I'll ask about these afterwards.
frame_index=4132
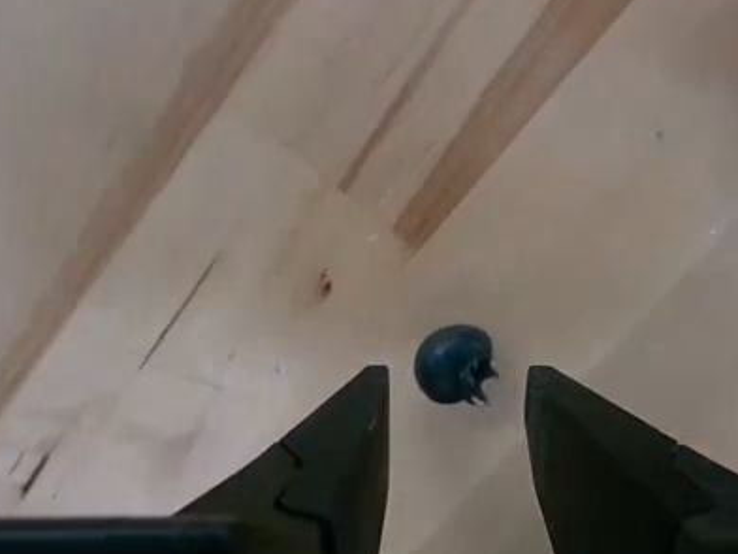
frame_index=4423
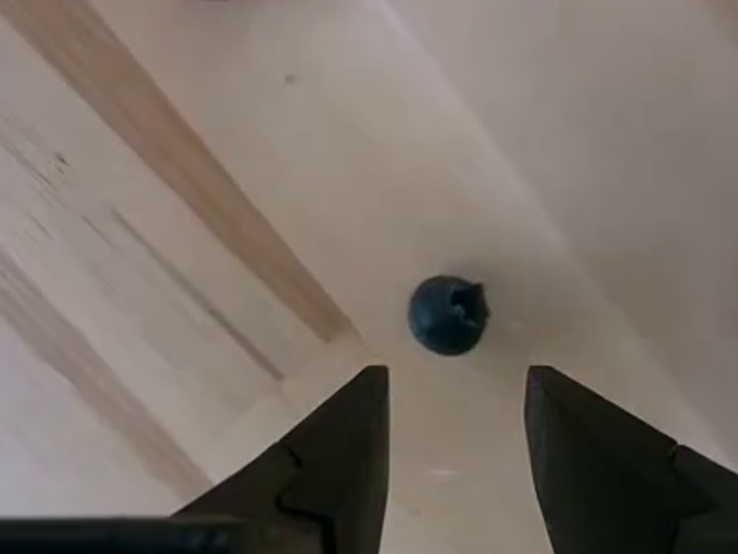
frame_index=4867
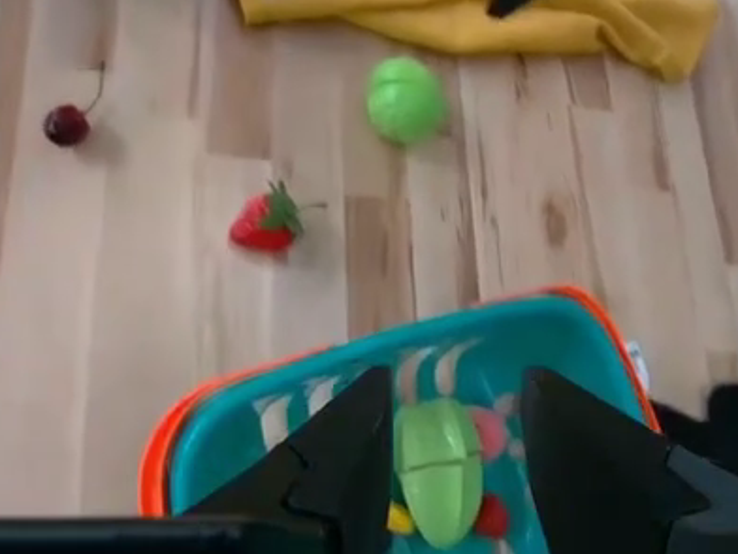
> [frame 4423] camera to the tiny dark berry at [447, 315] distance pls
The tiny dark berry at [447, 315] sits 11.4cm from the camera.
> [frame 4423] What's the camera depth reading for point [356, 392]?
The distance from the camera to point [356, 392] comes out to 9.2cm.
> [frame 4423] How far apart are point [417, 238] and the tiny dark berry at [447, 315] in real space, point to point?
Measured in 3D, the distance from point [417, 238] to the tiny dark berry at [447, 315] is 1.7cm.
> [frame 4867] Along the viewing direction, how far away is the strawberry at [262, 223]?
The distance from the camera to the strawberry at [262, 223] is 33.2cm.
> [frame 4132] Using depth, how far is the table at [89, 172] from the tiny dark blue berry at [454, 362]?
A straight line from the table at [89, 172] to the tiny dark blue berry at [454, 362] would be 7.3cm long.
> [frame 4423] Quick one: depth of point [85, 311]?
Seen from the camera, point [85, 311] lies at a depth of 12.5cm.
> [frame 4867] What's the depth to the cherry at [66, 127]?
Along the camera's viewing axis, the cherry at [66, 127] is 33.0cm out.
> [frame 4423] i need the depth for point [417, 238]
Point [417, 238] appears at a camera distance of 12.1cm.
